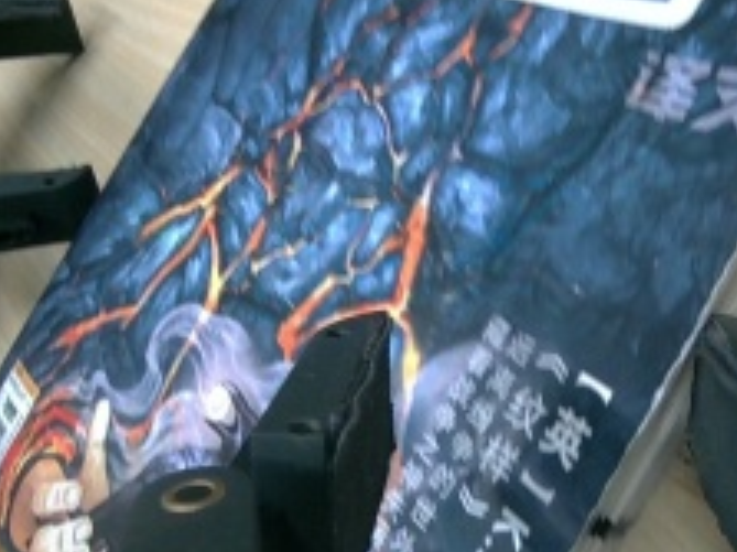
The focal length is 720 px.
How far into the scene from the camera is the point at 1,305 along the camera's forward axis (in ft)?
0.866

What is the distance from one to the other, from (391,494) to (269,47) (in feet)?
0.422

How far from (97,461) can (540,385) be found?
0.125 meters

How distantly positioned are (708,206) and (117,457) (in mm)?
151

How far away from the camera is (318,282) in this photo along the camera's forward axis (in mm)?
162

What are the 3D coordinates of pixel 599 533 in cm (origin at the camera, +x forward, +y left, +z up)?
(10.6, -3.6, -4.0)

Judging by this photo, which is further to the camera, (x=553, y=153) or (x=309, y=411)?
(x=553, y=153)

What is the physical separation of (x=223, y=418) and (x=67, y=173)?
10.5cm

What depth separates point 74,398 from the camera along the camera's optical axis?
20.6 centimetres

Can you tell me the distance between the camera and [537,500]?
0.112 metres

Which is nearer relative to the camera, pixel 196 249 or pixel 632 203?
pixel 632 203

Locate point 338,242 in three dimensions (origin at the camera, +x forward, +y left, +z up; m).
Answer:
(0.162, 0.006, 0.007)

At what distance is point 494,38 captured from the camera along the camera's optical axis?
0.152 m

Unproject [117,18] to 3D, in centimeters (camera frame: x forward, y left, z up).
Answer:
(28.6, 9.0, 9.4)

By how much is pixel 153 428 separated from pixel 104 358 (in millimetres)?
32

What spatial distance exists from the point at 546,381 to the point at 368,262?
0.051 meters

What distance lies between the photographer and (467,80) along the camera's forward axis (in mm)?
153

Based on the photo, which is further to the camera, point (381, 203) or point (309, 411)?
point (381, 203)

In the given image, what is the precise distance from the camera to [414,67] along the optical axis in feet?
0.540

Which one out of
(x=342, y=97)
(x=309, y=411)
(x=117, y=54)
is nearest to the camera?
(x=309, y=411)

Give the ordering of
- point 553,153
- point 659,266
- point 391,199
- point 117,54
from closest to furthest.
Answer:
point 659,266 < point 553,153 < point 391,199 < point 117,54

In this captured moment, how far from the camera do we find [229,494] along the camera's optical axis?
7.2 centimetres

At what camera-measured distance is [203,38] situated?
229 millimetres
